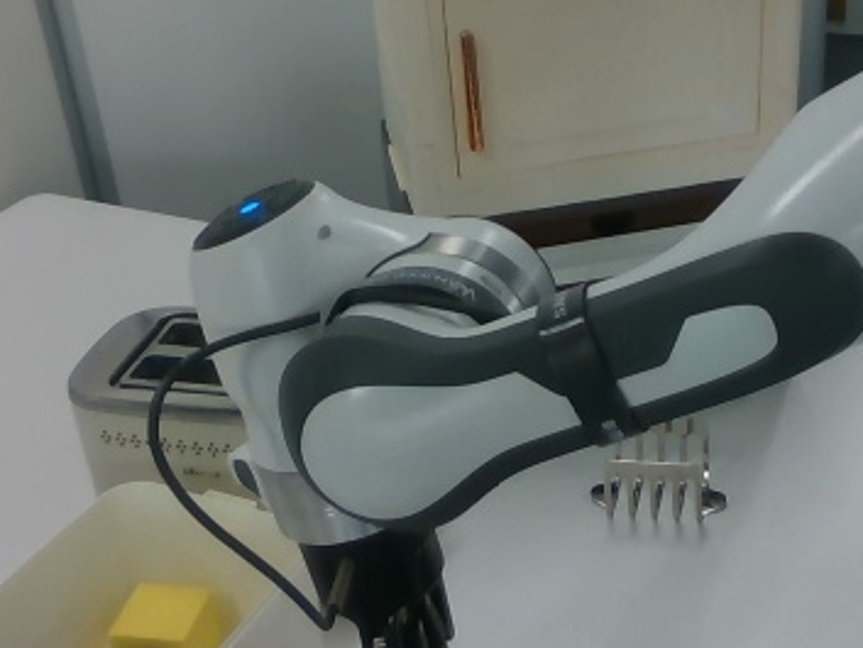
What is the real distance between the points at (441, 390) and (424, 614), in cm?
27.7
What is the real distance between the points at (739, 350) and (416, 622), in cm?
31.6
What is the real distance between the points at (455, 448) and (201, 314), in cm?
17.9
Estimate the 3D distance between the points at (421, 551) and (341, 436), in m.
0.195
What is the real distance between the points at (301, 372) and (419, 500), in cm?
7.4
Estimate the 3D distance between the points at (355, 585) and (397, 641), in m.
0.043
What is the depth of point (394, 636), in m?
0.809
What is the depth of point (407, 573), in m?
0.797
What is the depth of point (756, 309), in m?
0.575
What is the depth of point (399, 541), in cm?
79.0
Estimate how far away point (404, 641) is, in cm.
81.9
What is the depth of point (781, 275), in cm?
56.9
